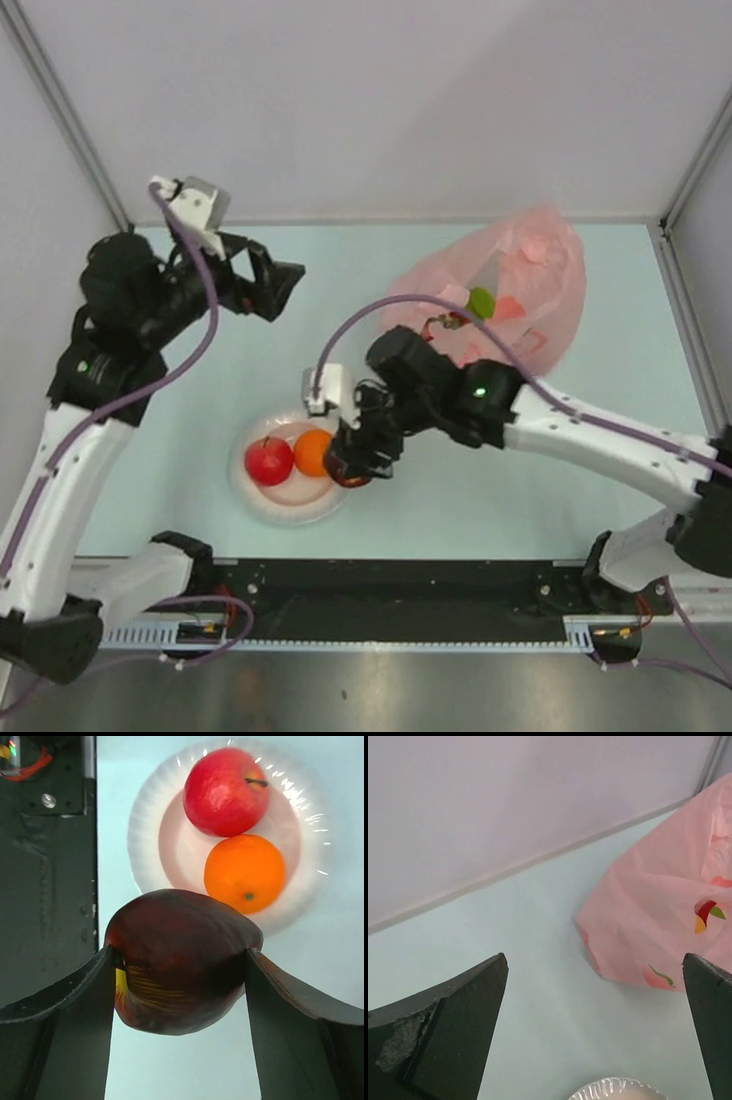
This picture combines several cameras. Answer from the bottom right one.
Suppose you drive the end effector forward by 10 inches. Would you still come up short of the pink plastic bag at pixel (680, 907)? nope
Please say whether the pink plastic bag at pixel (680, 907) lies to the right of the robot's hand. yep
